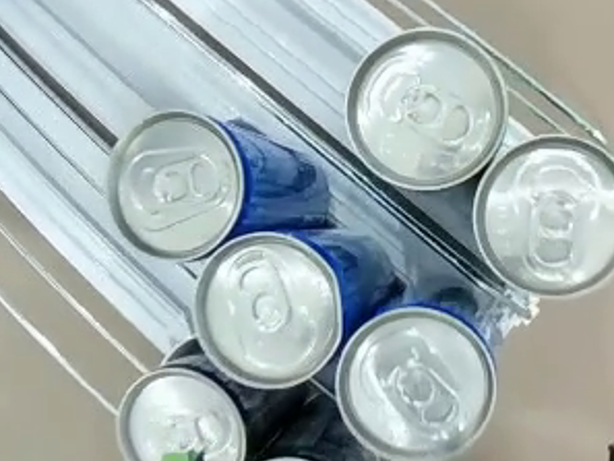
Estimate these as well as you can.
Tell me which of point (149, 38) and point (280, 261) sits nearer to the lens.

Point (280, 261)

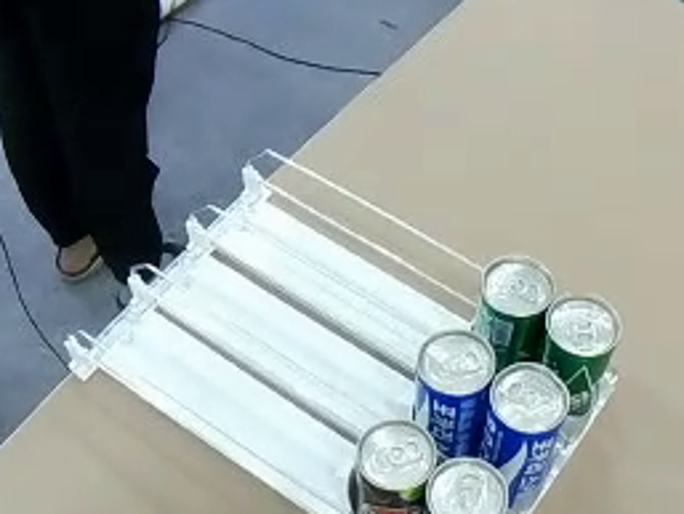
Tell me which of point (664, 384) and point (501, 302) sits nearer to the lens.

Point (501, 302)

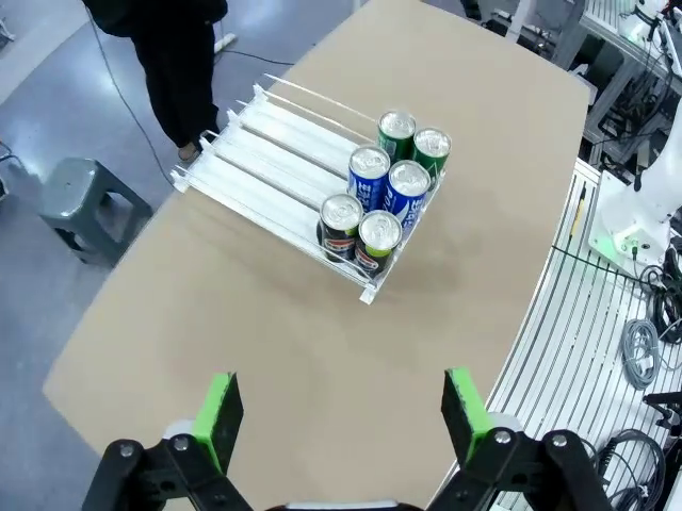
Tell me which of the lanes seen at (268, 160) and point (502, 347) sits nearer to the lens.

Point (502, 347)

